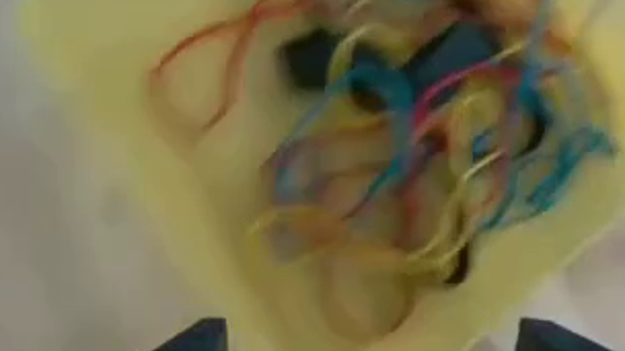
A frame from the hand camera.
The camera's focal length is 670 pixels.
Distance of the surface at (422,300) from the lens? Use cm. About 29.3cm.
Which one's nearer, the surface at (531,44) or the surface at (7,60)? The surface at (7,60).
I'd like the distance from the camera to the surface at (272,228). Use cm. About 28.6cm.
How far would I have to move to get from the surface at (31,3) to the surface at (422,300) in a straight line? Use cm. About 20.8cm.
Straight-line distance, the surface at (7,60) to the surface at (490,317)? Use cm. About 23.4cm.
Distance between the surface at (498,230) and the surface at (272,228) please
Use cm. About 10.6cm.
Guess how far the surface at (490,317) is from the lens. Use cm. About 30.0cm.
